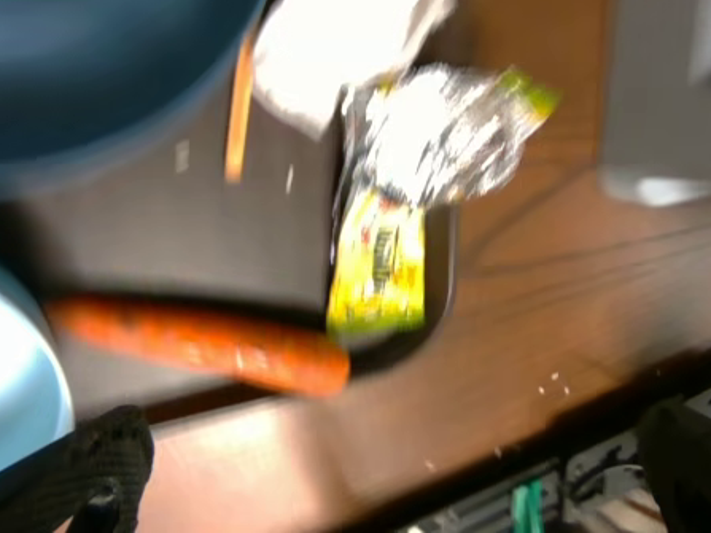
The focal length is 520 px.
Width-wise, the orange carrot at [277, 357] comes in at 2.6 centimeters.
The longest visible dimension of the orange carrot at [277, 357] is 13.2 centimeters.
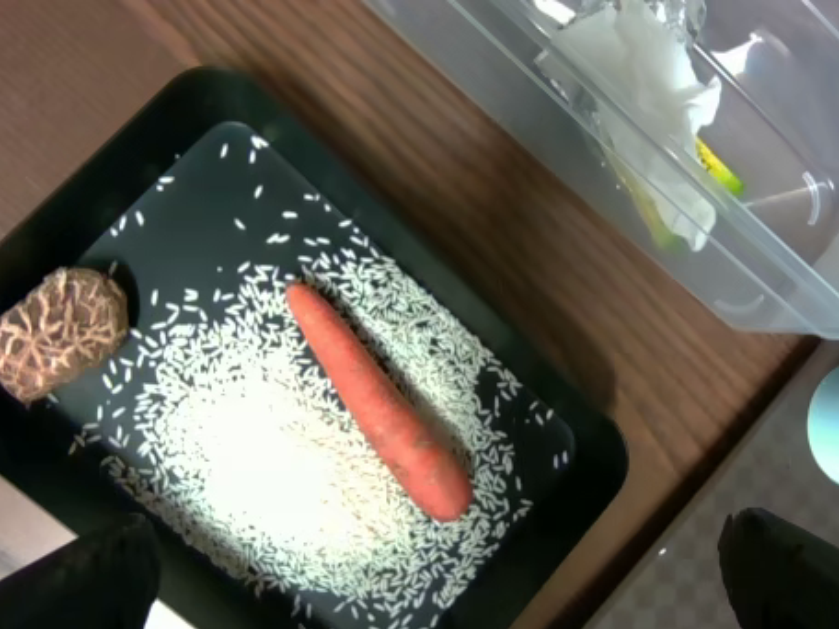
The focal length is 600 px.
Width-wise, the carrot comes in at 2.3 centimeters.
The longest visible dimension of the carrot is 13.5 centimeters.
